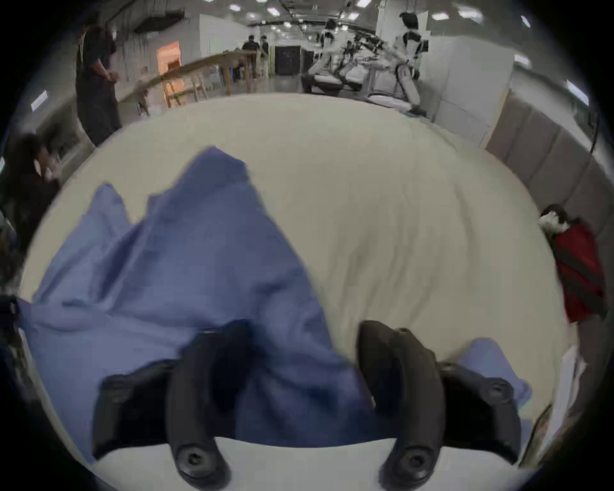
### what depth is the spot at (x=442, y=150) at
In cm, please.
The spot at (x=442, y=150) sits about 27.4 cm away.

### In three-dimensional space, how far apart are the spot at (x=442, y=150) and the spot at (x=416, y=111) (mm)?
About 1864 mm apart.

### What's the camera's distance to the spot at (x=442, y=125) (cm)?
The camera is 172.1 cm from the spot at (x=442, y=125).

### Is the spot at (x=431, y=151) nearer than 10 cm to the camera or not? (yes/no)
No.

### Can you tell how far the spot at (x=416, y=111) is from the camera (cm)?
Roughly 134.7 cm from the viewpoint.

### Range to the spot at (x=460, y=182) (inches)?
Somewhere near 8.1 in.

